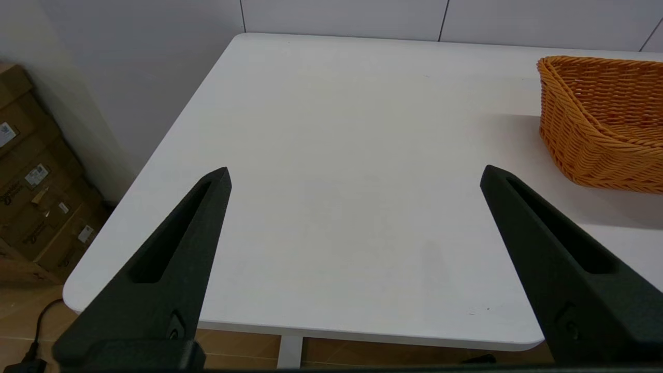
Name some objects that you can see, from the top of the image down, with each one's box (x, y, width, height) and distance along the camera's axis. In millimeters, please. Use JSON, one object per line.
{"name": "brown wicker basket", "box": [538, 56, 125, 137], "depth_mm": 478}
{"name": "brown cardboard box", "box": [0, 93, 48, 64], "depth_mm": 805}
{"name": "brown cardboard box", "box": [0, 118, 60, 70], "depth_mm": 817}
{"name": "brown cardboard box", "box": [0, 138, 82, 87], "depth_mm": 930}
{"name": "brown cardboard box", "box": [0, 178, 101, 83], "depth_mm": 884}
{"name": "brown cardboard box", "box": [0, 203, 107, 81], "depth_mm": 974}

